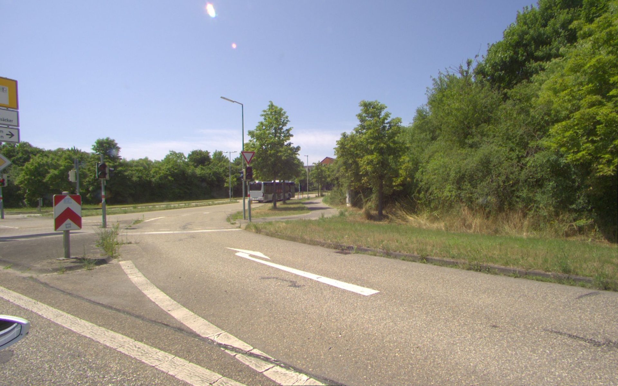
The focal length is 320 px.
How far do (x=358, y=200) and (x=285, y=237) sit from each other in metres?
12.9

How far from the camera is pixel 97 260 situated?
6.85m

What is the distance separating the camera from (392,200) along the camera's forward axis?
20.6 m

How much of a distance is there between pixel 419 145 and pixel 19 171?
6109 centimetres

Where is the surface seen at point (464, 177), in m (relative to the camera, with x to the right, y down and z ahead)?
(7.04, -0.93, 14.35)

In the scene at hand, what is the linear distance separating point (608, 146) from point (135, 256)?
13.2 metres

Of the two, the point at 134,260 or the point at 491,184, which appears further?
the point at 491,184

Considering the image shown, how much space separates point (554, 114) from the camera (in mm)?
12154

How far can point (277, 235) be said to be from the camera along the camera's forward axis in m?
11.9

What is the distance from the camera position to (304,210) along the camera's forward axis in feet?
83.7

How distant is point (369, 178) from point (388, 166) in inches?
103

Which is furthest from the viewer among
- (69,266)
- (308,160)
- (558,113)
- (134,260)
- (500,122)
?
(308,160)

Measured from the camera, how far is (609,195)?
10.6 m

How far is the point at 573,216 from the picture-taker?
35.6 ft

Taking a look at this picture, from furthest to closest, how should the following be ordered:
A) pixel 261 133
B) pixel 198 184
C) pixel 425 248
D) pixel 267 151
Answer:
1. pixel 198 184
2. pixel 267 151
3. pixel 261 133
4. pixel 425 248

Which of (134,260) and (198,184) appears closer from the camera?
(134,260)

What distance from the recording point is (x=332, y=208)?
1124 inches

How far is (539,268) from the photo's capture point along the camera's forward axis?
5.96 metres

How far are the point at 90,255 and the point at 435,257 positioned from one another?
7995 millimetres

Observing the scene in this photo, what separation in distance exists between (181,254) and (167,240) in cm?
336

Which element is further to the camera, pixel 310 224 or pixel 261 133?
pixel 261 133

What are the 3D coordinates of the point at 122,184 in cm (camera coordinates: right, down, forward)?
(-3296, -240, 5567)

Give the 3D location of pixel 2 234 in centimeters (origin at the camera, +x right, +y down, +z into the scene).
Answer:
(-1265, 140, 1300)
